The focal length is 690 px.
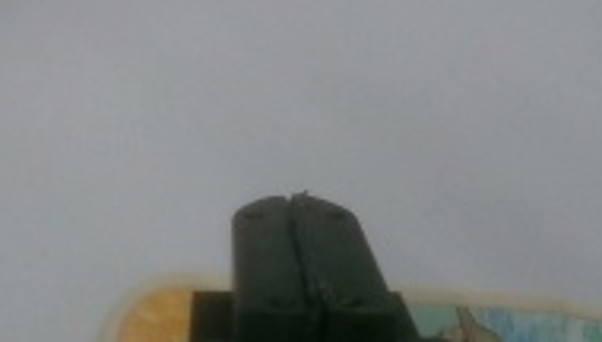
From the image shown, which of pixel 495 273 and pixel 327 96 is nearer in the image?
pixel 495 273

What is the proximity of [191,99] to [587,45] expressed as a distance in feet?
0.38

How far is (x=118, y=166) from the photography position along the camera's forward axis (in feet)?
0.54

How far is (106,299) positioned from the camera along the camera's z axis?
145mm

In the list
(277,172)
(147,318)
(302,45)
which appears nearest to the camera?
(147,318)

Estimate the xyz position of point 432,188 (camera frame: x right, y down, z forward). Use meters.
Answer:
(0.032, 0.004, 0.172)

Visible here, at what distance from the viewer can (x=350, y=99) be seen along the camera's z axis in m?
0.19

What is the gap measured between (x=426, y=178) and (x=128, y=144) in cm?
7.4

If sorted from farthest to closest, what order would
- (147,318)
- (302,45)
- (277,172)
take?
(302,45)
(277,172)
(147,318)

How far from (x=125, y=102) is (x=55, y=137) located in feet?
0.07

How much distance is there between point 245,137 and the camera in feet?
0.57

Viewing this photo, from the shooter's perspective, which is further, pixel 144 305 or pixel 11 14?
pixel 11 14

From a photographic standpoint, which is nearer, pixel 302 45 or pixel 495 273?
pixel 495 273

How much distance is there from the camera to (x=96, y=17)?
0.19 meters

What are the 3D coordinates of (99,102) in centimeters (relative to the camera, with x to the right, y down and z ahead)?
(-5.2, -1.8, 17.5)

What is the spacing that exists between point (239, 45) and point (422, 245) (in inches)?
2.95

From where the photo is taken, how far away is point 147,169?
0.17m

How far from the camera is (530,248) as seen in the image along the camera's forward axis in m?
0.17

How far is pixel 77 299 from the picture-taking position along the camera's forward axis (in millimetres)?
145

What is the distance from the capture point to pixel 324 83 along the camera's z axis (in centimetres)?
18.8

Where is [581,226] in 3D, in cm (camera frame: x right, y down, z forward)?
(6.6, 1.3, 17.2)

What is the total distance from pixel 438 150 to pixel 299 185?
3.8cm

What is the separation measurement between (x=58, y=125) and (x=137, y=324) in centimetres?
5.9
